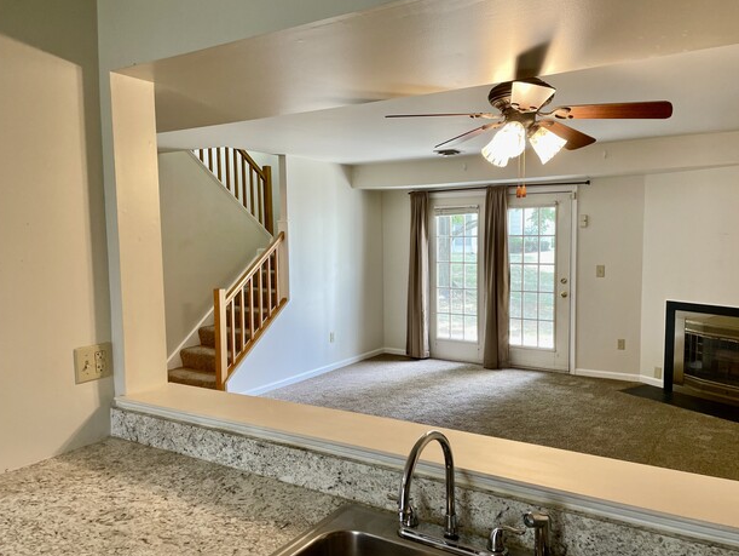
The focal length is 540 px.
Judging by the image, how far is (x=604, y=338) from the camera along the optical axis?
5755 mm

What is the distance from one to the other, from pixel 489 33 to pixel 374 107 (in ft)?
7.60

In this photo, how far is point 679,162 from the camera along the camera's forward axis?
15.4 ft

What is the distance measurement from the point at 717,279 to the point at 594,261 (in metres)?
1.23

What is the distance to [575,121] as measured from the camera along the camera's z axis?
4009mm

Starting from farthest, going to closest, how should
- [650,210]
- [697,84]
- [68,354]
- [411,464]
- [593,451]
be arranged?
1. [650,210]
2. [593,451]
3. [697,84]
4. [68,354]
5. [411,464]

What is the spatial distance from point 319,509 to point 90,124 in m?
1.33

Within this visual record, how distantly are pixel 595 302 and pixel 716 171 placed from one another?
5.67 feet

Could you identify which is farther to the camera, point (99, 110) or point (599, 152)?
point (599, 152)

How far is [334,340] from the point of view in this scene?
6.44 m

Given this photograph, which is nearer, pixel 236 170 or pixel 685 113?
pixel 685 113

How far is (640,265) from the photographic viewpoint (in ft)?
18.0

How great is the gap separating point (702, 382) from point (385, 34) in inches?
197

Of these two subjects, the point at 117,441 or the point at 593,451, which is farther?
the point at 593,451

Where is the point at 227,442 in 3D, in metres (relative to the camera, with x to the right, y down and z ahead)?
(-0.39, 0.46, 1.51)

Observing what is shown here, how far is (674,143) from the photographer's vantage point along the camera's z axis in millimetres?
4691

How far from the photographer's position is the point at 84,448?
168cm

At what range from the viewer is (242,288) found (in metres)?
5.03

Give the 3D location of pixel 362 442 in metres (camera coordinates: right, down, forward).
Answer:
(-0.02, 0.40, 1.30)

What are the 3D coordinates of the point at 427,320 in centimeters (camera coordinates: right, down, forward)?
(75, 54, 691)

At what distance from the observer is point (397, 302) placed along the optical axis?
23.8 ft

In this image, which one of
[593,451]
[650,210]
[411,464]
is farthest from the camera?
[650,210]

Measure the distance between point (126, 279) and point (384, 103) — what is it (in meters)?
2.18
